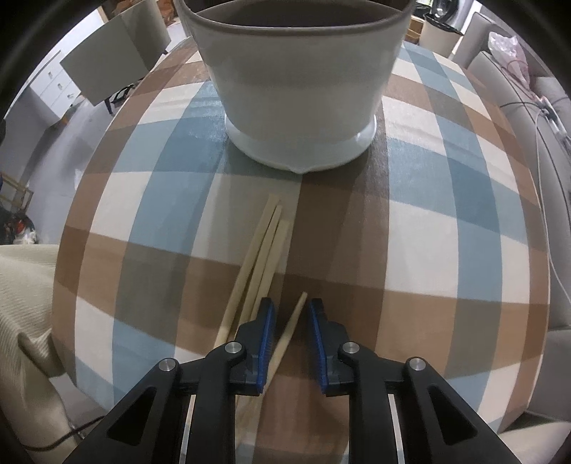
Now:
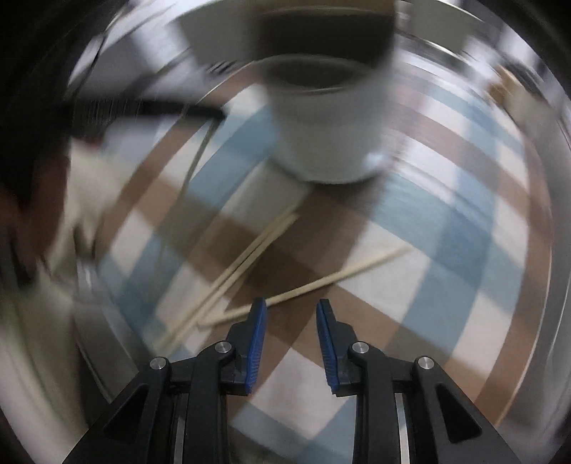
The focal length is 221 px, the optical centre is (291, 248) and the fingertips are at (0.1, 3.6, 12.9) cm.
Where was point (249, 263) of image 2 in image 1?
[252, 301]
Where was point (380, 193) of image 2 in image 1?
[380, 162]
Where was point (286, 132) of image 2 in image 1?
[247, 114]
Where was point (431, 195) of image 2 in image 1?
[427, 150]
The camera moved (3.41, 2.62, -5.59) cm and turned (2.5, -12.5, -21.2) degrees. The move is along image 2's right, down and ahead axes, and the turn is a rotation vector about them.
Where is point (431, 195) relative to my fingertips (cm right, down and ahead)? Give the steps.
Same point in image 1: (427, 150)
Lens distortion: too large to triangulate
Depth by eye ≈ 17.9 cm
Right of the camera ≈ 13.7 cm
Down from the camera ≈ -5.2 cm
From the fingertips = (right, down, depth) − fingertips = (13.7, -5.2, 17.9) − (0.1, 3.6, 12.9) = (13.6, -8.8, 5.0) cm
Is that point where the fingertips would close? no
